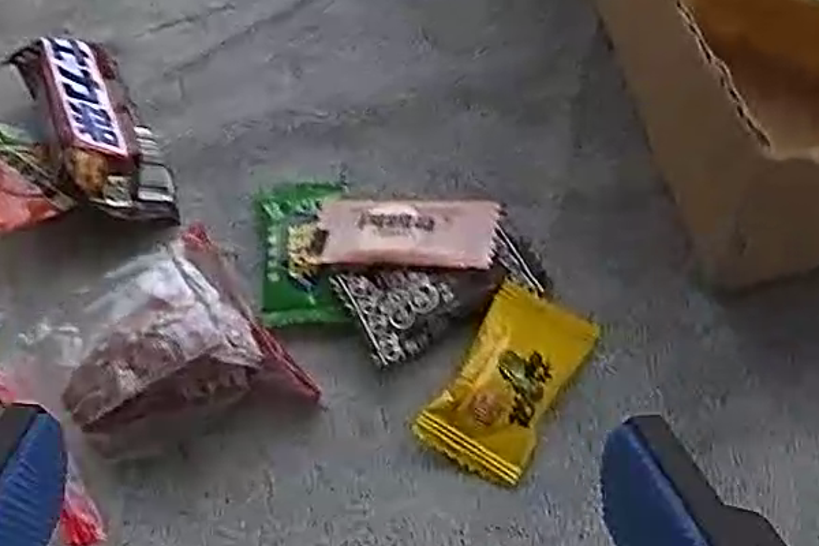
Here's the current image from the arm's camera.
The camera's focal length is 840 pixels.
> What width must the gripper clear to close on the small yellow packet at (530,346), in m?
0.02 meters
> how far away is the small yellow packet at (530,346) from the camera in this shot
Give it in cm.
20 centimeters
